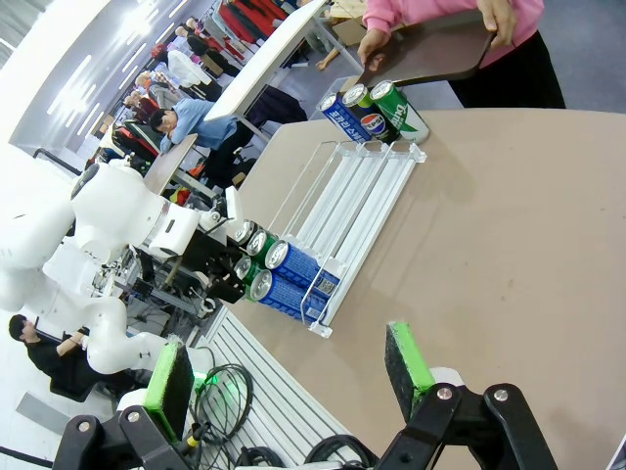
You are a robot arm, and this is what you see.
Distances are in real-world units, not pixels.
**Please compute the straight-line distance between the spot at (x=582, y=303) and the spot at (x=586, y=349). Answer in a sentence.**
The spot at (x=586, y=349) lies at a distance from the spot at (x=582, y=303) of about 5.3cm.

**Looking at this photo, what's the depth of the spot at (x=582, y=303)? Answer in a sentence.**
From where the picture was taken, the spot at (x=582, y=303) is about 31.5cm away.

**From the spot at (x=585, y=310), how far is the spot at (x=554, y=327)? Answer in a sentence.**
Going straight from the spot at (x=585, y=310) to the spot at (x=554, y=327) covers 4.3cm.

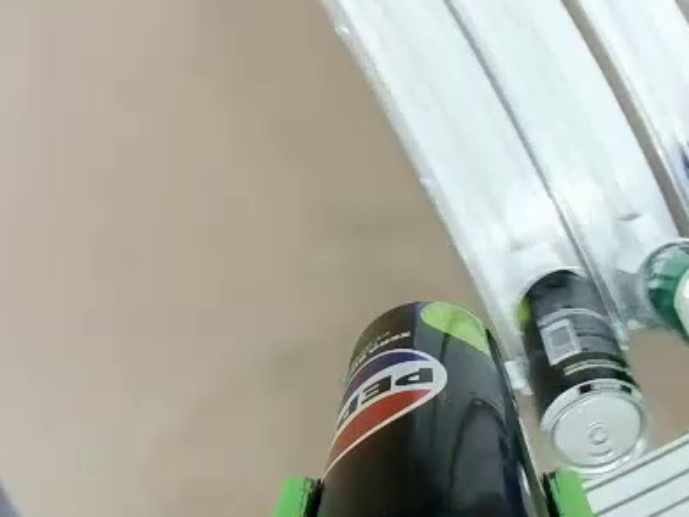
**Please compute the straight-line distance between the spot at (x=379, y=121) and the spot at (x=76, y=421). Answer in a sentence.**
The spot at (x=76, y=421) lies at a distance from the spot at (x=379, y=121) of about 35.7cm.

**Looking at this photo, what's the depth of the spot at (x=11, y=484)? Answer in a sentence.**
From where the picture was taken, the spot at (x=11, y=484) is about 53.2cm away.

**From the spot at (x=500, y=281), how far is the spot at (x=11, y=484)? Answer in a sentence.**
Going straight from the spot at (x=500, y=281) to the spot at (x=11, y=484) covers 49.0cm.

